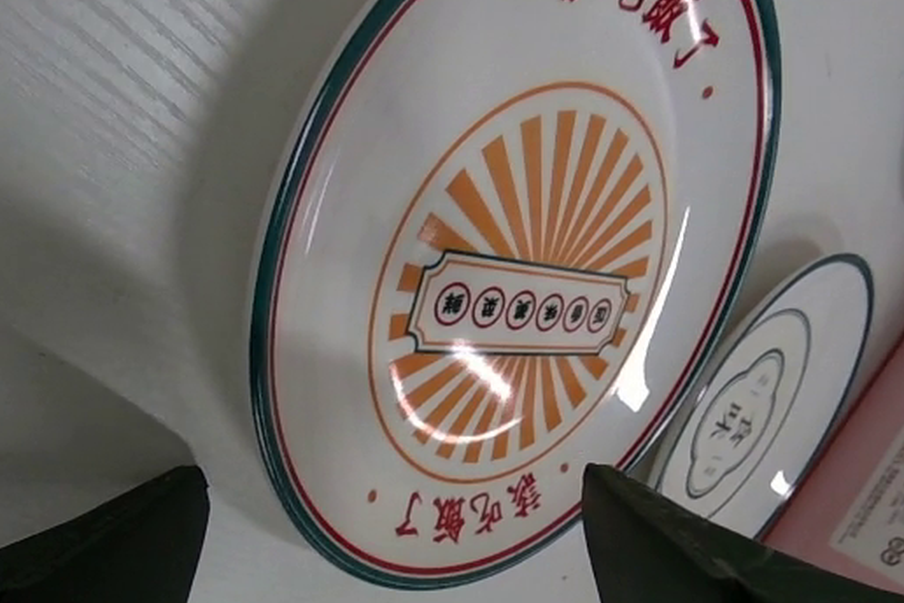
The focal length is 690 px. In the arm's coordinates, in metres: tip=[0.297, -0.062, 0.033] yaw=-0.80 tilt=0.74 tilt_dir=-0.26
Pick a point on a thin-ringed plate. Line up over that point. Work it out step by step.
Thin-ringed plate: at (517, 205)
Spot straight below the gripper: (334, 436)
Gap right in the picture ~ 0.055 m
Gap up in the picture ~ 0.045 m
Picture right, in the arm's axes = (cos(yaw), sin(yaw)) = (cos(-0.80), sin(-0.80)) = (0.697, -0.717)
Picture up, in the arm's axes = (-sin(yaw), cos(yaw)) = (0.717, 0.697)
Move = gap right * picture right + gap up * picture up = 0.055 * (0.697, -0.717) + 0.045 * (0.717, 0.697) = (0.071, -0.008) m
Target = tip + move = (0.297, -0.062) + (0.071, -0.008) = (0.368, -0.070) m
Distance to move = sqrt(0.071**2 + (-0.008)**2) = 0.071 m
Lined up before the move (within 0.02 m)? 0.071 >= 0.02, so no
